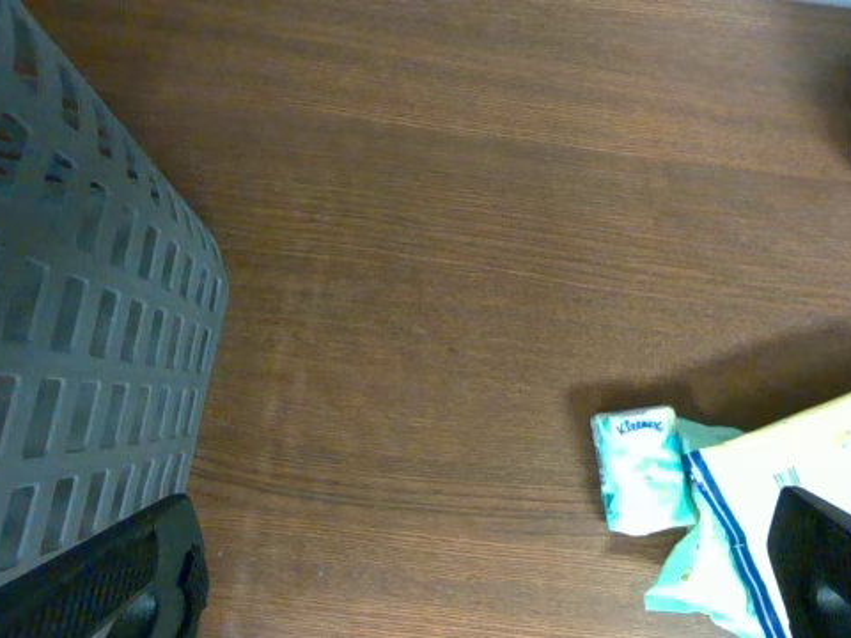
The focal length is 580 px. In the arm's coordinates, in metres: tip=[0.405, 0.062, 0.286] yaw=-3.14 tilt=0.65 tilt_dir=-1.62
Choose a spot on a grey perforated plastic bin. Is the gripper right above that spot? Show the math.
Grey perforated plastic bin: pixel (75, 277)
Spot straight below the gripper: (470, 455)
Gap right in the image: about -0.146 m
Gap up in the image: about 0.068 m
Image right, in the arm's axes = (cos(yaw), sin(yaw)) = (cos(-3.14), sin(-3.14)) = (-1.000, -0.002)
Image up, in the arm's axes = (-sin(yaw), cos(yaw)) = (0.002, -1.000)
Move = gap right * image right + gap up * image up = -0.146 * (-1.000, -0.002) + 0.068 * (0.002, -1.000) = (0.146, -0.068) m
Target = tip + move = (0.405, 0.062) + (0.146, -0.068) = (0.551, -0.006) m
Distance to move = sqrt(0.146^2 + (-0.068)^2) = 0.161 m
Lined up (within 0.02 m)? 0.161 >= 0.02, so no
